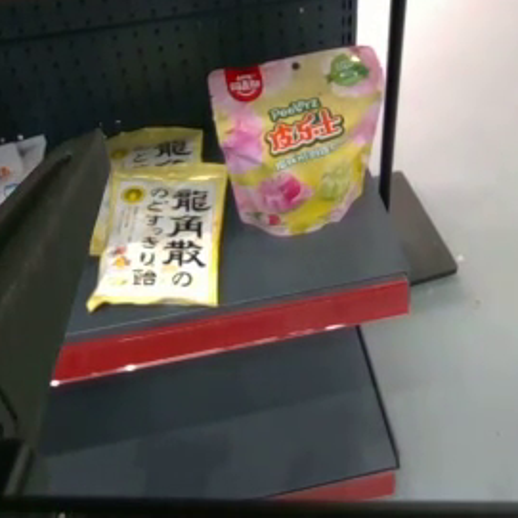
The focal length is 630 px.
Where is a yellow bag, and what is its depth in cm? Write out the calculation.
Position in the image: (157, 220)
Opposite edges: (109, 234), (218, 243)
Size in the image = sqrt((218 - 109)^2 + (243 - 234)^2) = 109 px
Actual size ≈ 11.7 cm
Depth = focal length * actual size / size in the image = 630 * 11.7 / 109 = 67.6 cm
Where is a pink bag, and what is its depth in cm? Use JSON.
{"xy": [299, 134], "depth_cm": 63.1}
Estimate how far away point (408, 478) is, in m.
1.015
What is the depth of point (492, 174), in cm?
147.5
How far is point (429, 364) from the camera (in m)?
1.149
